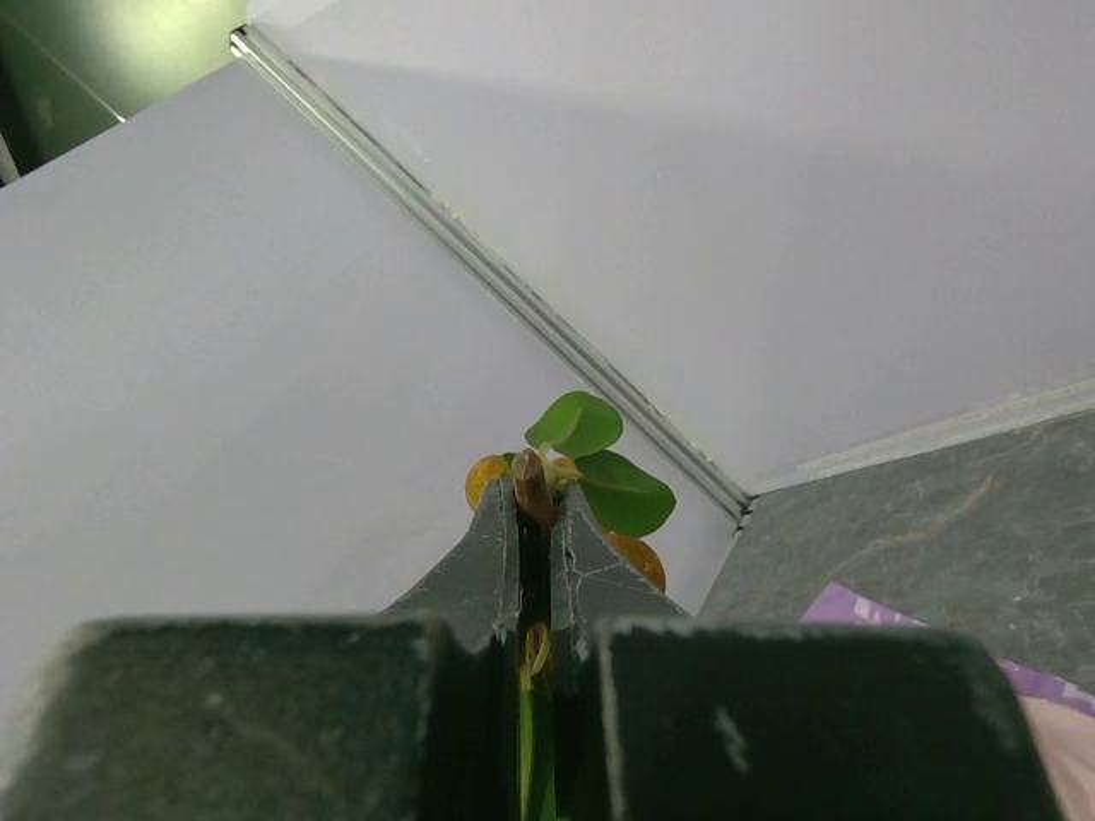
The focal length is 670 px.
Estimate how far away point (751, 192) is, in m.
0.64
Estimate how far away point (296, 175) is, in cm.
86.2
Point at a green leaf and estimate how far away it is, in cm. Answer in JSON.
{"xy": [579, 426], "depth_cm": 16.9}
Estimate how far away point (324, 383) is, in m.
0.80
